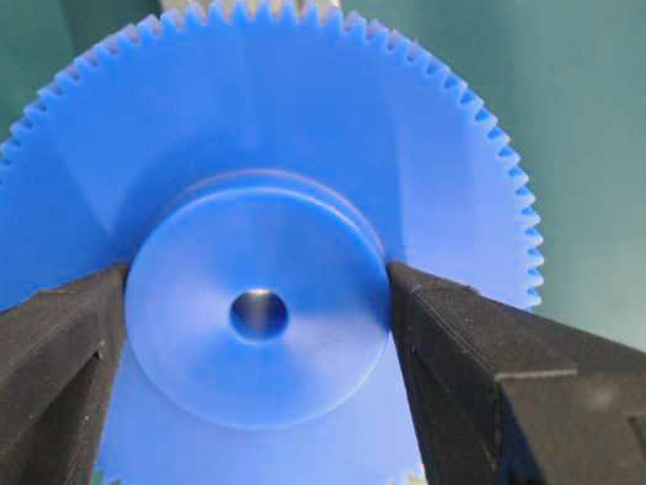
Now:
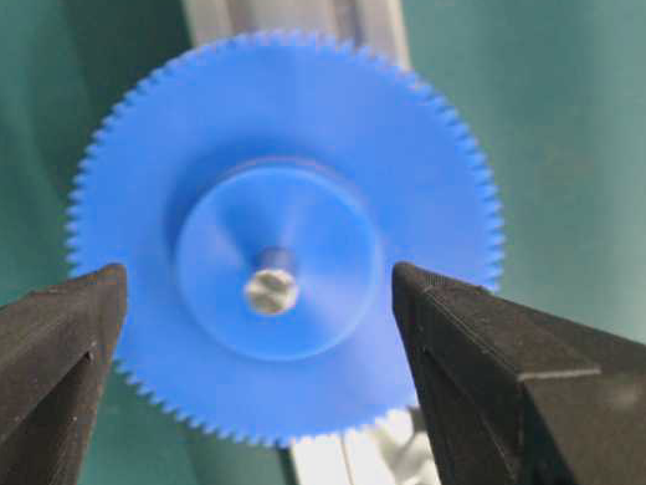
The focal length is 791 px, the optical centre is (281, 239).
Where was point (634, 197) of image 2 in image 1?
[555, 189]
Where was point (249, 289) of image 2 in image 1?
moved
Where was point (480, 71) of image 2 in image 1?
hidden
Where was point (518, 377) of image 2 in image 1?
on the gripper
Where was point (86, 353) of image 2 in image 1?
on the gripper
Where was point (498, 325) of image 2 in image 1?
on the gripper
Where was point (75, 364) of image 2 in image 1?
on the gripper
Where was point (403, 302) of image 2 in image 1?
on the gripper
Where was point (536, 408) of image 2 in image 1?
on the gripper
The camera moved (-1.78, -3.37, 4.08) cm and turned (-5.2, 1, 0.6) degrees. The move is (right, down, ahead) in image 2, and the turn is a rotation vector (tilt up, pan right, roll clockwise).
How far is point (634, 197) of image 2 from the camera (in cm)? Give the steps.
Same point in image 1: (555, 189)
Lens distortion: small
Without the rotation = (555, 189) rotated by (5.2, -1, -0.6) degrees = (541, 114)
Parallax in x = 541 - 634 = -93 px
Pixels from centre = 541 - 281 = 260 px
Depth = (focal length * move right - pixels from centre * move ahead) / parallax = (791 * (-1.78) - 260 * 4.08) / (-93) = (-1407.98 - 1060.8) / (-93) = -2468.78 / (-93) = 26.5 cm
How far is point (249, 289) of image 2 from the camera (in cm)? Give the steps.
Same point in image 1: it moved, so can't triangulate
Depth ~ 19.4 cm
